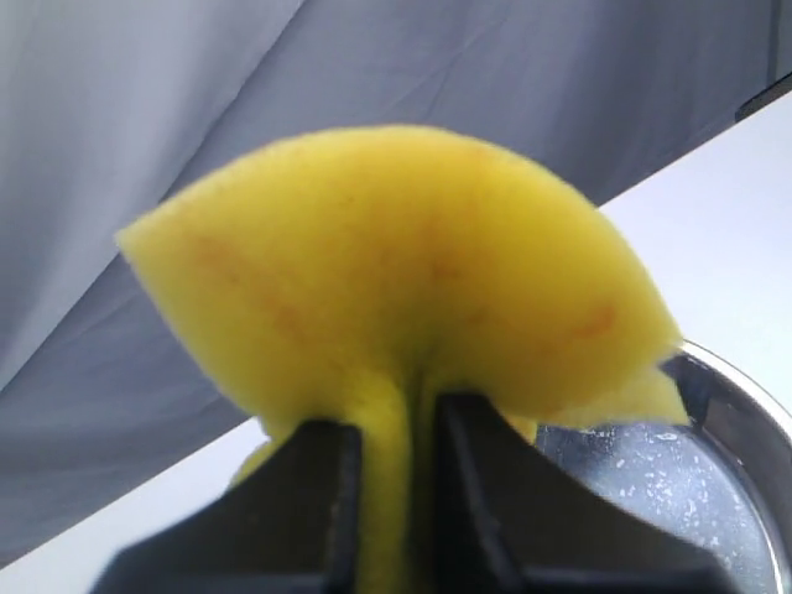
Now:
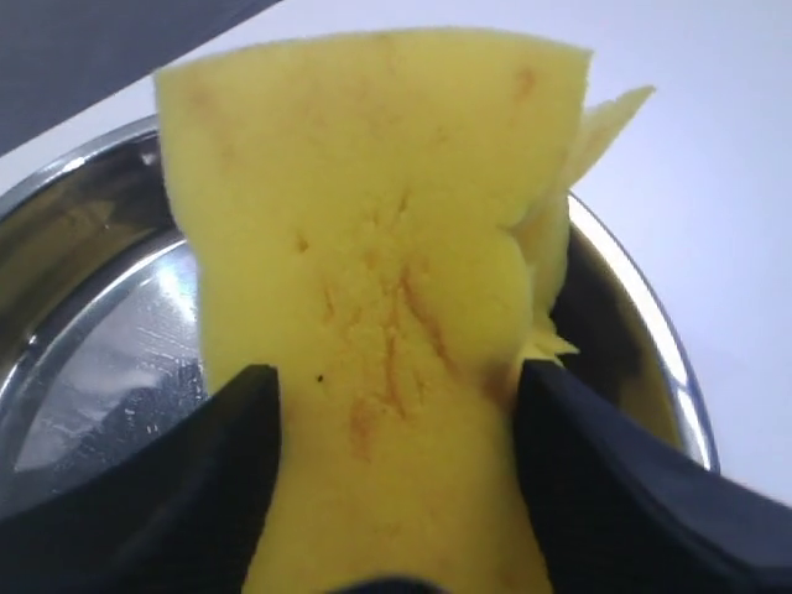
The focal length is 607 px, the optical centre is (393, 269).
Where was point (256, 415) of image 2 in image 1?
on the gripper
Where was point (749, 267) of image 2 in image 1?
out of view
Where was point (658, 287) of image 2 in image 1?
out of view
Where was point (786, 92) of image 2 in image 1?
out of view
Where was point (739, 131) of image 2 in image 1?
out of view
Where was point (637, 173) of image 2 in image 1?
out of view
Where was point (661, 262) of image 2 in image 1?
out of view
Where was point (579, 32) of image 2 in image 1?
[760, 261]
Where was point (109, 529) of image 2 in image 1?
on the gripper
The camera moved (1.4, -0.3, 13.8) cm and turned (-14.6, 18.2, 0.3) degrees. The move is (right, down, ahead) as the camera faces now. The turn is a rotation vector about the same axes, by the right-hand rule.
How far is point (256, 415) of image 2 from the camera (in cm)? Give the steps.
Match in image 1: it moves with the camera, so can't triangulate
Depth by eye ≈ 10.0 cm
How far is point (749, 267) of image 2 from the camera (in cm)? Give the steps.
Match in image 1: out of view, so can't triangulate
Depth by eye ≈ 20.4 cm
